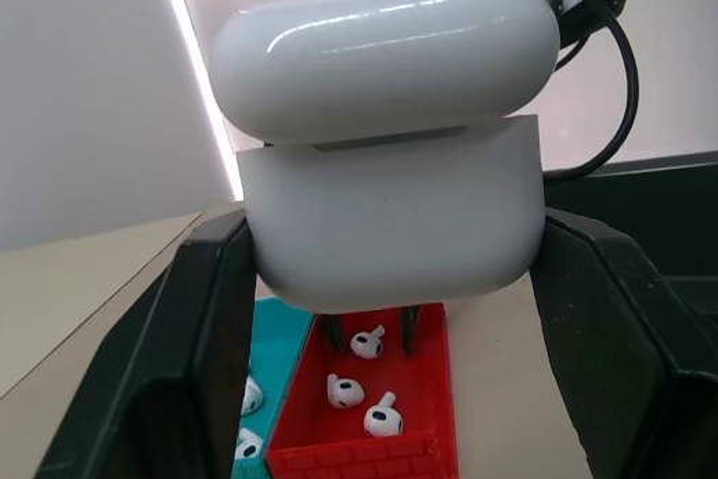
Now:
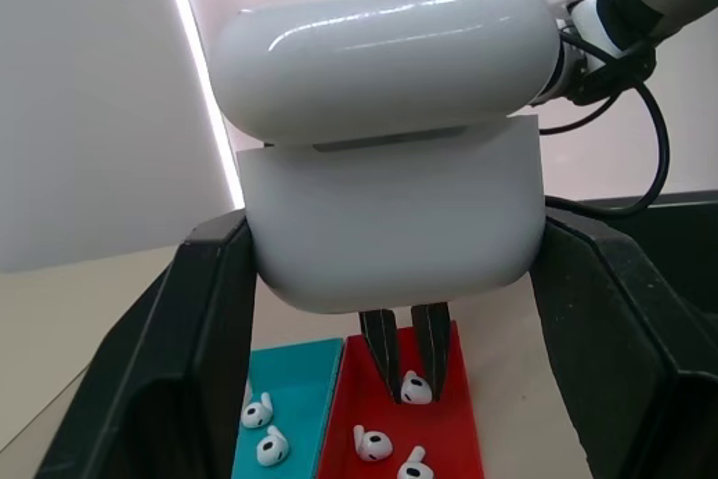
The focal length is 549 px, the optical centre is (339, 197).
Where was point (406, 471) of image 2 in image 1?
[372, 414]
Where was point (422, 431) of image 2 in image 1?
[394, 378]
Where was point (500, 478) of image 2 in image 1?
[470, 424]
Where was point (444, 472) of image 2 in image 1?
[413, 417]
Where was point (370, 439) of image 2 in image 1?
[340, 386]
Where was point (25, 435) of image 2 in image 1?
[7, 399]
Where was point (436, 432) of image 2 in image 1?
[407, 378]
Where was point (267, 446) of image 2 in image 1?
hidden
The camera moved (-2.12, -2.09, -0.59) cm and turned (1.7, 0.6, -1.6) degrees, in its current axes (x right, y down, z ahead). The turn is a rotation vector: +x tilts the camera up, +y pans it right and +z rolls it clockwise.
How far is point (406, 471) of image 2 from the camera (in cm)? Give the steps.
In image 1: (372, 414)
Lens distortion: small
Without the rotation = (372, 414) rotated by (-1.7, -0.6, 1.6) degrees = (360, 434)
Parallax in x = 360 − 406 = -46 px
Pixels from centre = 360 − 339 = 21 px
Depth = (focal length × move right − pixels from centre × move ahead) / parallax = (549 × (-2.12) − 21 × (-0.59)) / (-46) = (-1163.88 − (-12.39)) / (-46) = -1151.49 / (-46) = 25.0 cm
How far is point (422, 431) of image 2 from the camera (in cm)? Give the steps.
In image 1: (394, 378)
Lens distortion: small
Without the rotation = (394, 378) rotated by (-1.7, -0.6, 1.6) degrees = (383, 397)
Parallax in x = 383 − 422 = -39 px
Pixels from centre = 383 − 339 = 44 px
Depth = (focal length × move right − pixels from centre × move ahead) / parallax = (549 × (-2.12) − 44 × (-0.59)) / (-39) = (-1163.88 − (-25.96)) / (-39) = -1137.92 / (-39) = 29.2 cm
